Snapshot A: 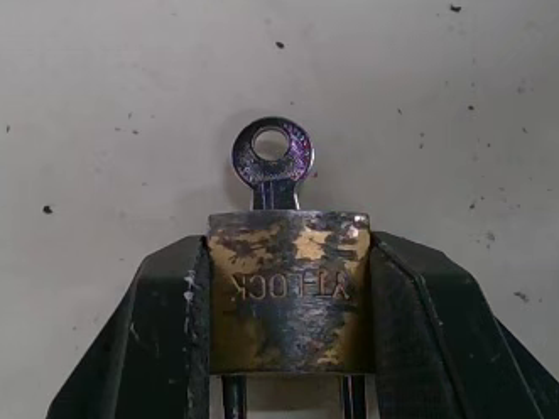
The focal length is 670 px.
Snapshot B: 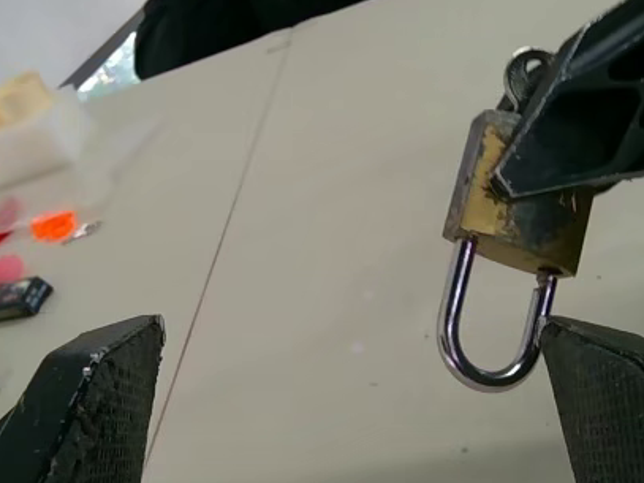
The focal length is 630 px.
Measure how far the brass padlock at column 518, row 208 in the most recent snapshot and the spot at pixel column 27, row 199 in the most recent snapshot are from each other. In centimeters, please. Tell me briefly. roughly 58.5 cm
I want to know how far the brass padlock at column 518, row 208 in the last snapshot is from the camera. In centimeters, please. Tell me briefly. 11.0 cm, roughly.
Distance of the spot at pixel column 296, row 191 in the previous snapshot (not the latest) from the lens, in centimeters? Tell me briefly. Somewhere near 10.3 cm.
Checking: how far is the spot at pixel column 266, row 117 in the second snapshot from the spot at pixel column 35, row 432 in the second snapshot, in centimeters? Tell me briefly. Approximately 48.6 cm.
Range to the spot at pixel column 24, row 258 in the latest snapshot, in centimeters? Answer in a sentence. The depth is 49.7 cm.
